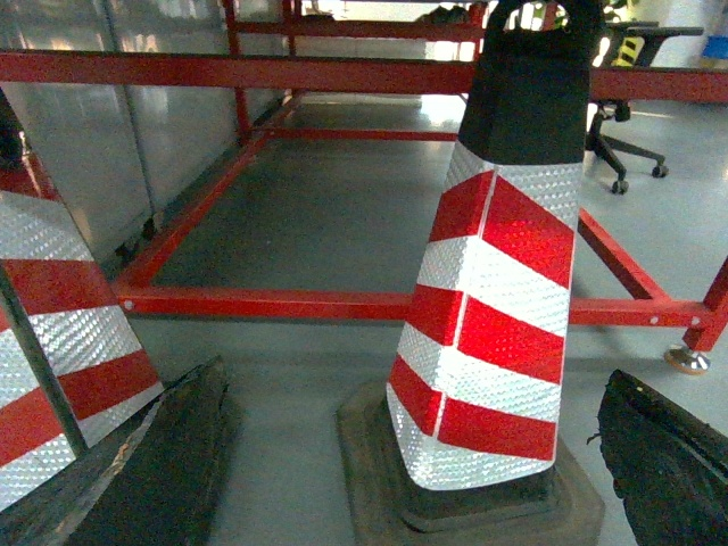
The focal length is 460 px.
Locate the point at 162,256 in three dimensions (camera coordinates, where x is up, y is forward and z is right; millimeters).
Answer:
(62, 1041, -481)

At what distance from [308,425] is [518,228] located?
1.699 ft

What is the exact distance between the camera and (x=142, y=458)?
71mm

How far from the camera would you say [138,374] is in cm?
60.0

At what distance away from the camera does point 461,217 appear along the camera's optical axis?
1.591 feet

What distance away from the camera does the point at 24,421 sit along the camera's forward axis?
46.1 centimetres

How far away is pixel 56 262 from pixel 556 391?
0.586m

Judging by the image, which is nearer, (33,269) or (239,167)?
(33,269)

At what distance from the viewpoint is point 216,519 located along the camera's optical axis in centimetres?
64.7

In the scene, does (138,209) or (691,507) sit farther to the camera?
(138,209)

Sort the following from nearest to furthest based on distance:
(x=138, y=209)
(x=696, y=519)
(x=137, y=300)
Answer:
(x=696, y=519) → (x=137, y=300) → (x=138, y=209)

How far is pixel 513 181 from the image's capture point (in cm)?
44.2

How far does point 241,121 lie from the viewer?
1986mm

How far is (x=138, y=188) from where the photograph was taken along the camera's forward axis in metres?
1.203

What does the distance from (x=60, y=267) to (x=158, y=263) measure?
1.842 feet

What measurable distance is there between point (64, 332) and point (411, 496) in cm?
46.9

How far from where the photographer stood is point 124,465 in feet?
0.221

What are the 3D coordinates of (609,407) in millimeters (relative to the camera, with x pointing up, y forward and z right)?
(-27, 100, 51)

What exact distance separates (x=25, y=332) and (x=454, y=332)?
0.418m

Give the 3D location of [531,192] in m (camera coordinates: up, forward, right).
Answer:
(0.089, 0.449, 0.154)

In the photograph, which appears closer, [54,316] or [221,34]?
[54,316]

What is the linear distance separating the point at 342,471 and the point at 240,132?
5.590ft

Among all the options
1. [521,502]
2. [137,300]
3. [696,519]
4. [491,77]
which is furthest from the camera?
[137,300]
